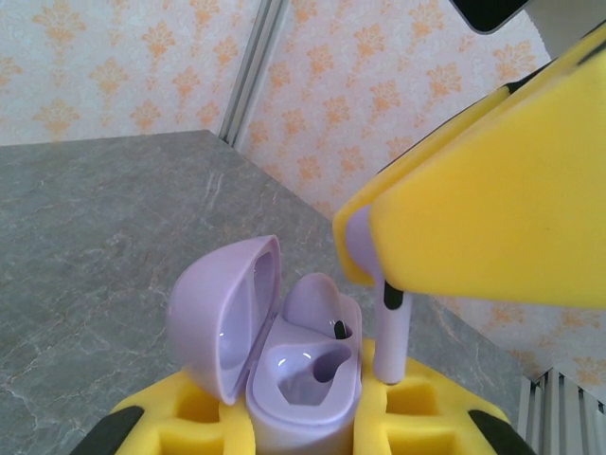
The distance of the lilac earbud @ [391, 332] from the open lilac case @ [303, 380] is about 21 mm.
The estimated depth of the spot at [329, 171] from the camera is 715 mm.
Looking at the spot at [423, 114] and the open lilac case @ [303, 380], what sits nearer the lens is the open lilac case @ [303, 380].
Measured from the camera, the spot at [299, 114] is 721 mm away.
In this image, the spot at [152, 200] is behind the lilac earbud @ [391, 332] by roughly 449 mm.
